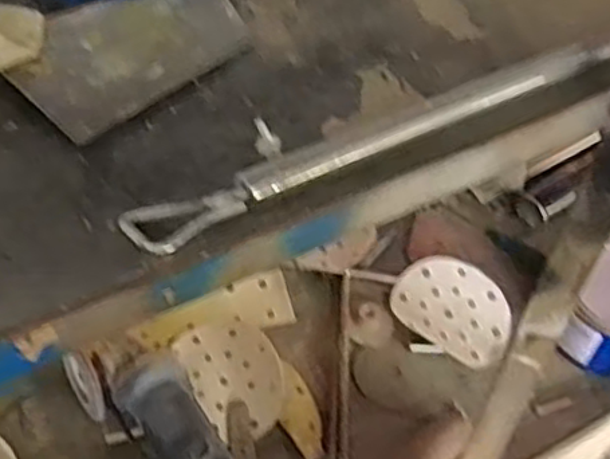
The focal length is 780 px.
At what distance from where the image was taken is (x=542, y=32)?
1.529 ft

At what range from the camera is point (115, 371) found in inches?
33.25

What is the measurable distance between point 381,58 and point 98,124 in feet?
0.533

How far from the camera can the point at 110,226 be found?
13.37 inches

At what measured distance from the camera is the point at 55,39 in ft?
1.320

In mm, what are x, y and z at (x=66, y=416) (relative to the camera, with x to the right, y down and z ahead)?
(-267, 204, 875)

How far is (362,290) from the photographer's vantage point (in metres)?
1.004

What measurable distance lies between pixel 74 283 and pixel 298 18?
0.218m

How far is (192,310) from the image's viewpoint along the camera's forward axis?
3.206 feet

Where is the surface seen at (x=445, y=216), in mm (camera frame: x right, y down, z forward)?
(189, -22, 1088)

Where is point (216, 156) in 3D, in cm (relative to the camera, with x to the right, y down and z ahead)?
(-4.4, -3.6, 37.4)

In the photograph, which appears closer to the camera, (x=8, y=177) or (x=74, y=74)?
(x=8, y=177)

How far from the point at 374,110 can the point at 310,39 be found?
0.068 meters

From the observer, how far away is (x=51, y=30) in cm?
40.6

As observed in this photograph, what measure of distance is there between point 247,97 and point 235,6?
7.9 cm

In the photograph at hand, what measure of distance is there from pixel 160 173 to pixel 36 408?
23.93 inches

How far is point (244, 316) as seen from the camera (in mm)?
980

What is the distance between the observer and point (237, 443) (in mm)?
875

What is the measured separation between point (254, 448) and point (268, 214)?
58.3 cm
